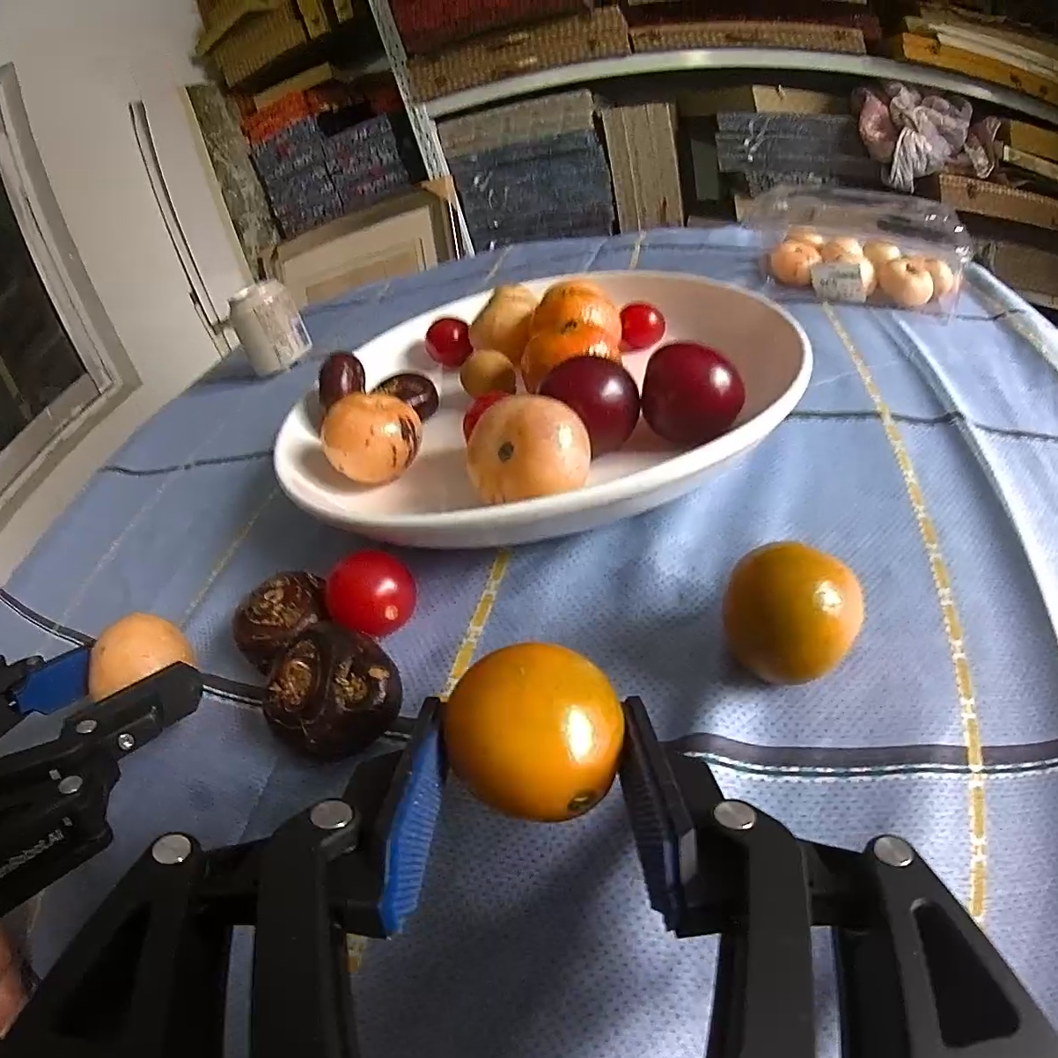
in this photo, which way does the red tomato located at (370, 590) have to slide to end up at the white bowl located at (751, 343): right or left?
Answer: right
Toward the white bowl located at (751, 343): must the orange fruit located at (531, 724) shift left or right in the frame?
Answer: right
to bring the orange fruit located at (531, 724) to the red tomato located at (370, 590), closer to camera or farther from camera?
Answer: farther
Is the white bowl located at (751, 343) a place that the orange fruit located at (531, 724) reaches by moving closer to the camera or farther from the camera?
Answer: farther
